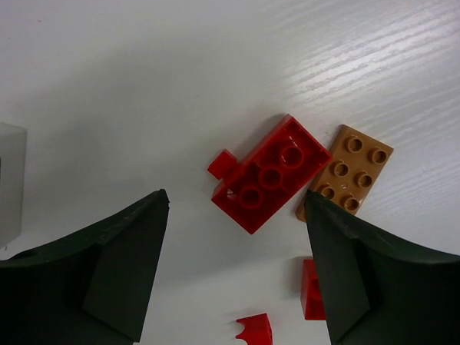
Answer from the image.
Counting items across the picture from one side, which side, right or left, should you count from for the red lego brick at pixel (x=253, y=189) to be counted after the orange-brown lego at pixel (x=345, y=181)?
right
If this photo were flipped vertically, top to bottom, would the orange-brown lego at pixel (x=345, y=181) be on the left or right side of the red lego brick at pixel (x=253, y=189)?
right
